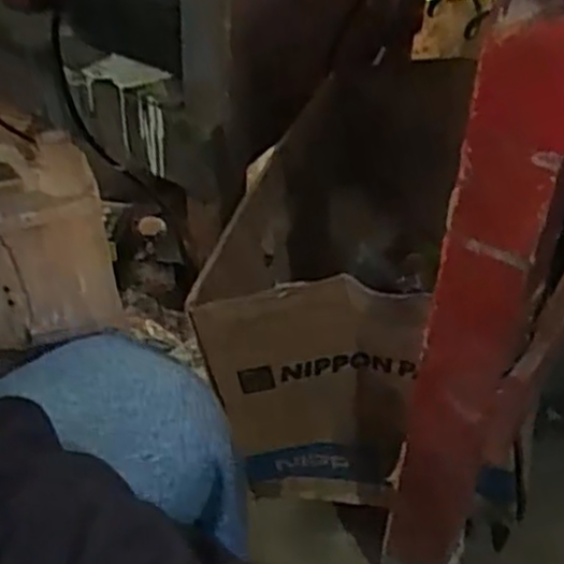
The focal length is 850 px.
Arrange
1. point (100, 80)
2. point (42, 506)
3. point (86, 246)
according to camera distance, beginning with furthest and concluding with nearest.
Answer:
1. point (86, 246)
2. point (100, 80)
3. point (42, 506)

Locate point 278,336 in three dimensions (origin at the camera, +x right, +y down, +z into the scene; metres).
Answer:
(-0.002, 0.041, 0.634)

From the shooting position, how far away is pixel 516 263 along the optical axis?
0.448m

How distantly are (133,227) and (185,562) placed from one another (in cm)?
79.0

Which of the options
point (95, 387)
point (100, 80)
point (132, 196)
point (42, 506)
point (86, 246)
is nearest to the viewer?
point (42, 506)

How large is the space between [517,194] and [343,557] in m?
0.464

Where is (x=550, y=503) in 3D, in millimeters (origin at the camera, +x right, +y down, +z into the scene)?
(259, 213, 803)

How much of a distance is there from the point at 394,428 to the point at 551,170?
0.335 meters

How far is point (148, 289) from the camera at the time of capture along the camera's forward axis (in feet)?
3.405

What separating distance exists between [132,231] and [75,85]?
28.1cm

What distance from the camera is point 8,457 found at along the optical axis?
327 mm

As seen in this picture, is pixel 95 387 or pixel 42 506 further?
pixel 95 387

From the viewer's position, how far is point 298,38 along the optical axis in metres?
0.729

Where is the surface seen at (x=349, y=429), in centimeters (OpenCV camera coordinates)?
(5.6, 12.1, 69.6)

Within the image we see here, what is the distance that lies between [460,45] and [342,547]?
55.4cm

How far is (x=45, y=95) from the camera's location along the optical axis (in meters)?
0.857

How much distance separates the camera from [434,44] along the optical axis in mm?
1020

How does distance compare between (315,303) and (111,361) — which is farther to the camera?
(315,303)

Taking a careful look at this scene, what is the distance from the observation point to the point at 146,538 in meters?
0.309

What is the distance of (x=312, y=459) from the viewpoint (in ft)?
2.370

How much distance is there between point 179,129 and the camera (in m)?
0.777

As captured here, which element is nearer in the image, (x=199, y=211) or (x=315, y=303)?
(x=315, y=303)

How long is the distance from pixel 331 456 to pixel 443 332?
0.244 meters
